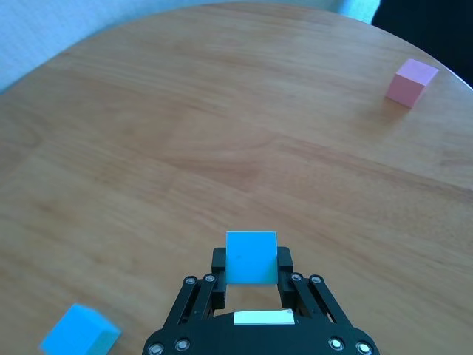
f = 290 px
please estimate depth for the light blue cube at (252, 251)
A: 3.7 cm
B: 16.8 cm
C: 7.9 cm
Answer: B
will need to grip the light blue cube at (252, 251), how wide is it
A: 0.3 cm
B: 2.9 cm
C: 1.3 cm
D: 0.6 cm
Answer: B
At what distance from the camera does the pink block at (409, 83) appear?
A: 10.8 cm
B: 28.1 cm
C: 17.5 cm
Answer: B
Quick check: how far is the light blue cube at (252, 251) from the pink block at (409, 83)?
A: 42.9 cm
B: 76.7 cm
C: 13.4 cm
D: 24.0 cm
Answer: D
